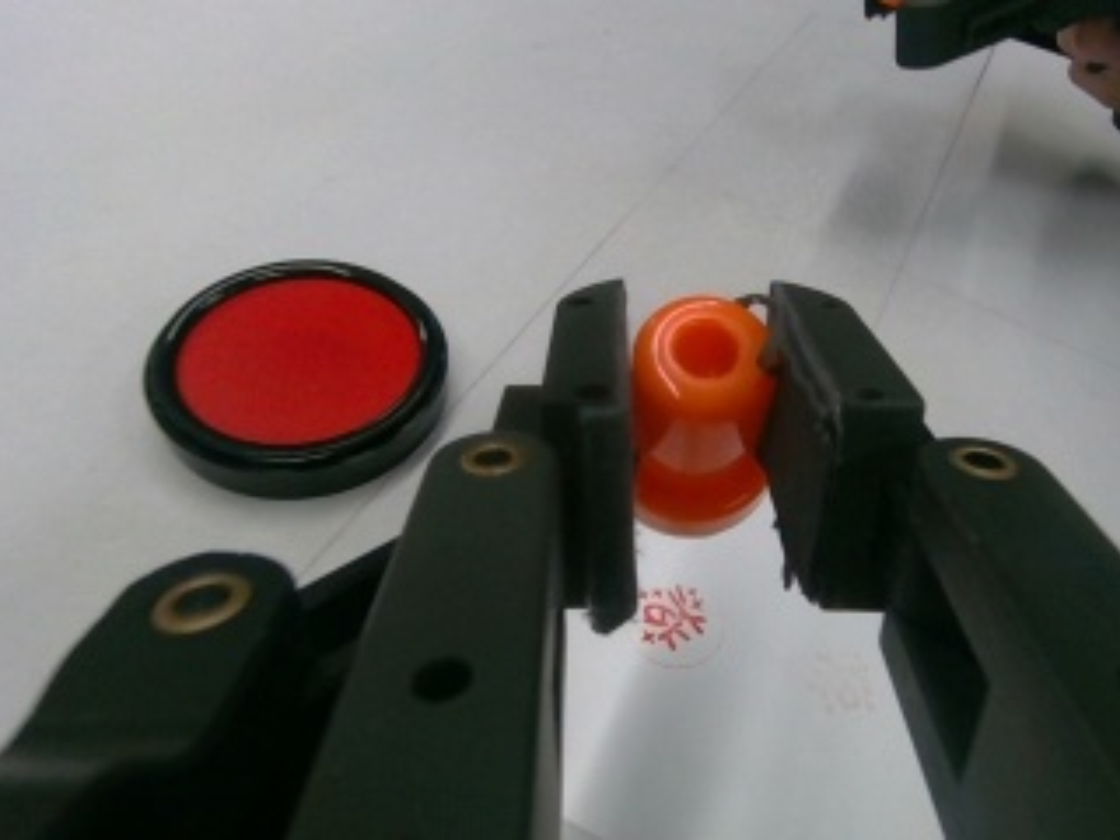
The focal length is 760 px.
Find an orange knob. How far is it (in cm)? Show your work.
Position in the image: (701, 386)
Endpoints: (703, 299), (703, 533)
Span in the image = 533 − 299 = 234 px
True span ≈ 3.3 cm
Depth = focal length × true span / span in the image = 760 × 3.3 / 234 = 10.7 cm
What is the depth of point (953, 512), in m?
0.067
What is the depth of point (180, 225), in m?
0.221
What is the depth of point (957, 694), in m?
0.071
